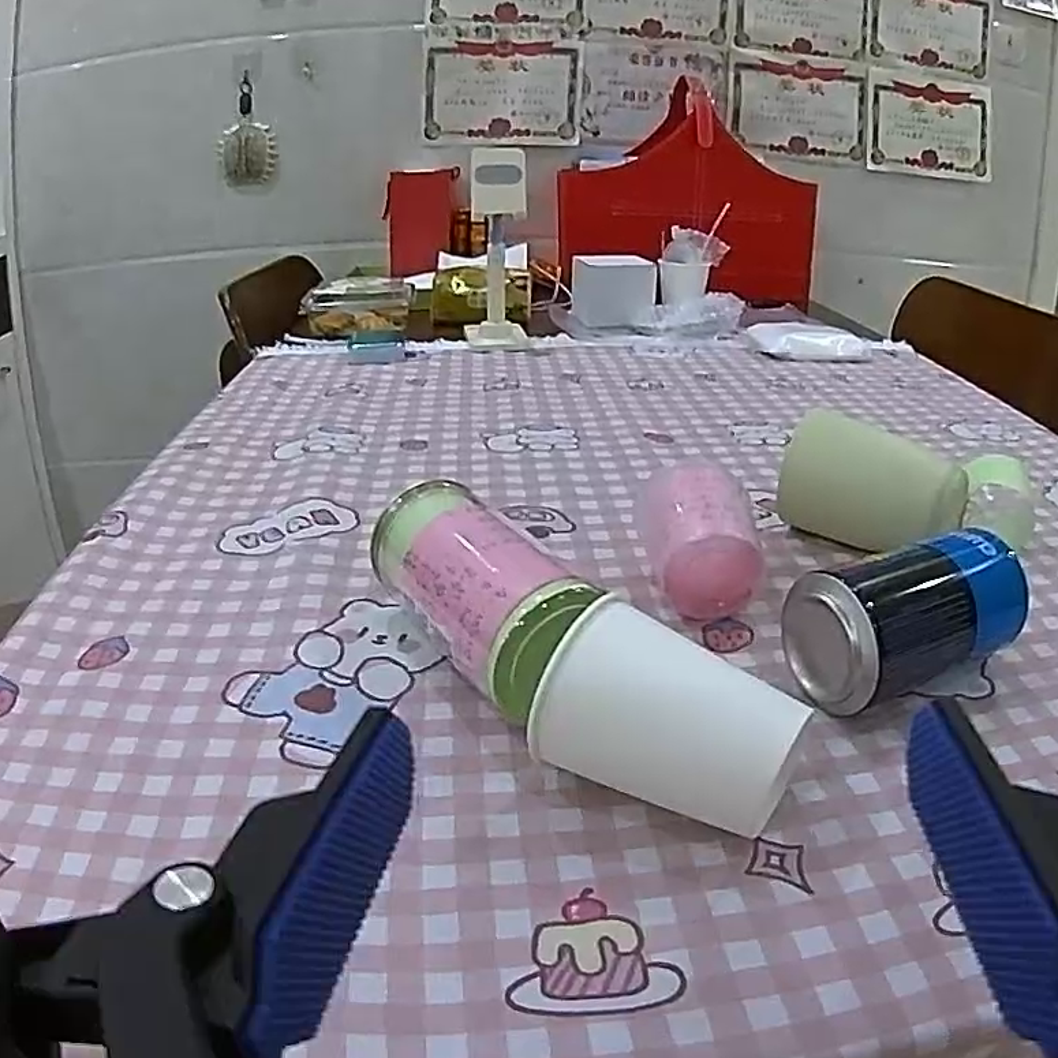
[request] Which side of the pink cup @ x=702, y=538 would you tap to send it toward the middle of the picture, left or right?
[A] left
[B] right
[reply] B
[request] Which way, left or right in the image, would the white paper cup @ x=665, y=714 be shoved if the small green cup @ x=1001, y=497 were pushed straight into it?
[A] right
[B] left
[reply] B
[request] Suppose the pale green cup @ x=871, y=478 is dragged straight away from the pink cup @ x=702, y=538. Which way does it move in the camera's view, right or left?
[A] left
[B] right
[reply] B
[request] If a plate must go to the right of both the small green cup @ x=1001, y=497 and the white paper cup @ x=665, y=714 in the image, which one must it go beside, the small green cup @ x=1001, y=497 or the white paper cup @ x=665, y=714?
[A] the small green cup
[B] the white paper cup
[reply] A
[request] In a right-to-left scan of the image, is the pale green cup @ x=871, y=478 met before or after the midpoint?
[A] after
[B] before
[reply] B
